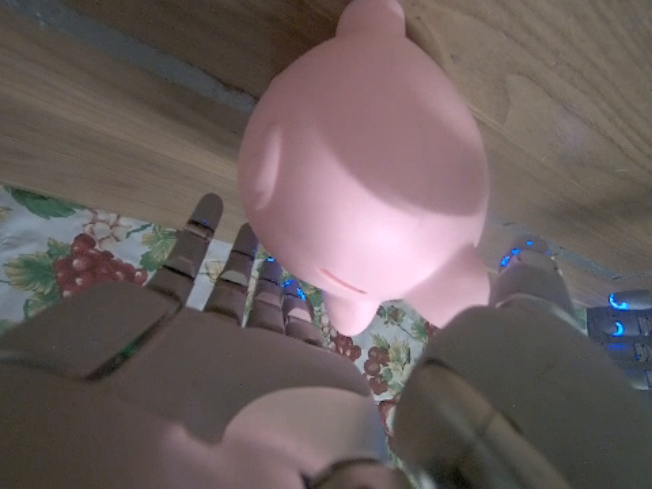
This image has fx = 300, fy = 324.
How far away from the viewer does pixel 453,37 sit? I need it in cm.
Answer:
15.8cm.
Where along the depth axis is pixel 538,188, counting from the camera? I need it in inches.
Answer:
10.7in.
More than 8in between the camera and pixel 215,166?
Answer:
Yes.
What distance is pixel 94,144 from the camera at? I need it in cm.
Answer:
24.6cm.
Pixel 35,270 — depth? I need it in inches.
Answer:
12.5in.
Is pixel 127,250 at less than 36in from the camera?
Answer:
Yes.
